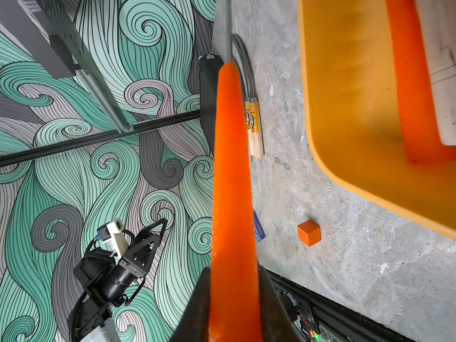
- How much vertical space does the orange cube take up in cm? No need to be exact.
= 3
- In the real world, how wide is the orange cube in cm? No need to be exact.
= 4
